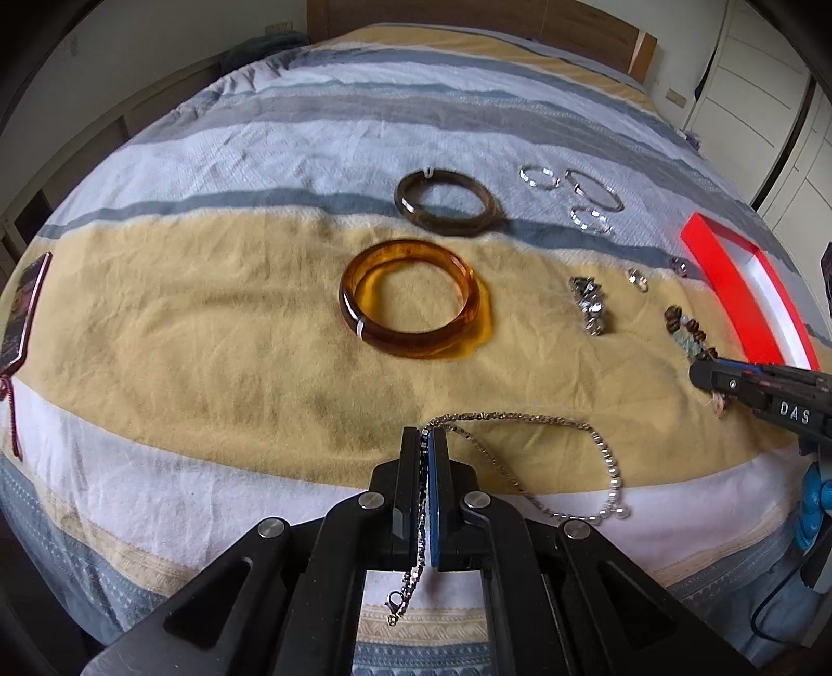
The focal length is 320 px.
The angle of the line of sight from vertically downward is 32 deg.
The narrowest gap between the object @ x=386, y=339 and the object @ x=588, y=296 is 7.0cm.
